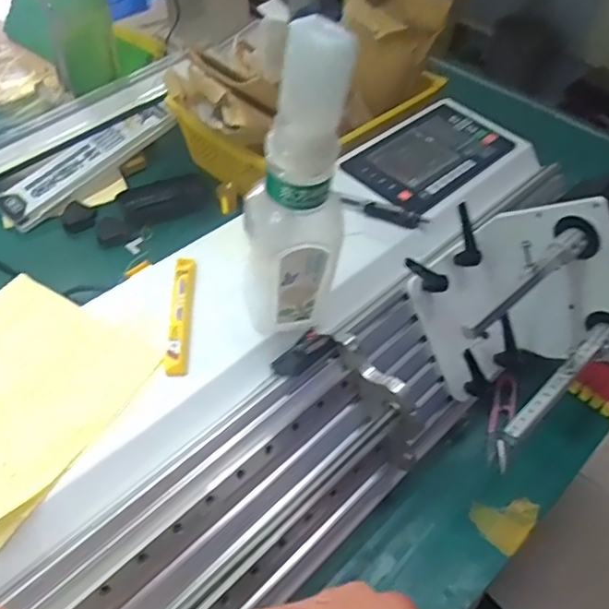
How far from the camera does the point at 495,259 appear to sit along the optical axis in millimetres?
512

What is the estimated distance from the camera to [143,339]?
410 millimetres

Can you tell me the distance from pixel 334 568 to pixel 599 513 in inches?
47.57

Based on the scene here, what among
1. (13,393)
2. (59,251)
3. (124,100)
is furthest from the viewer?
(124,100)

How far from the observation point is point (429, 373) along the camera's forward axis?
20.07 inches

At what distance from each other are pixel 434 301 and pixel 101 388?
0.862 feet

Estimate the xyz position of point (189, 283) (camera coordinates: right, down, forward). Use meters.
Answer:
(-0.086, -0.016, 0.440)

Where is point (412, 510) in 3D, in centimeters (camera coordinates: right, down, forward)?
(8.8, 16.8, 47.9)

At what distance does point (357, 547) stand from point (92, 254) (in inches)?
17.13

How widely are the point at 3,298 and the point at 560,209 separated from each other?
0.416m

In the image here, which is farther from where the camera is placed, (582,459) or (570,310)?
(582,459)

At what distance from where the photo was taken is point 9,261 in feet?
2.188

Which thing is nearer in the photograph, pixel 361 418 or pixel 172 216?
pixel 361 418

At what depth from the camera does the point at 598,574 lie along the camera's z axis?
1454mm

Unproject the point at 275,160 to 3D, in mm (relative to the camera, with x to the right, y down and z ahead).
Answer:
(-16, -82, 333)

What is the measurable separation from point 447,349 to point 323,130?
9.65 inches

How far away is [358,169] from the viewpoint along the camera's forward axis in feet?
1.773

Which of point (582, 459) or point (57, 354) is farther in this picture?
point (582, 459)

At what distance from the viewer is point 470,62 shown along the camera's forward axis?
250.7 centimetres

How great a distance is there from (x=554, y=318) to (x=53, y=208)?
22.03 inches

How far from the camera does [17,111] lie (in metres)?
0.840

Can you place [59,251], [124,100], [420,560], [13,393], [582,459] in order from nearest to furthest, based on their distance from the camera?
1. [13,393]
2. [420,560]
3. [582,459]
4. [59,251]
5. [124,100]

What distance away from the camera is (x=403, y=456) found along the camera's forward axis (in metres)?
0.456
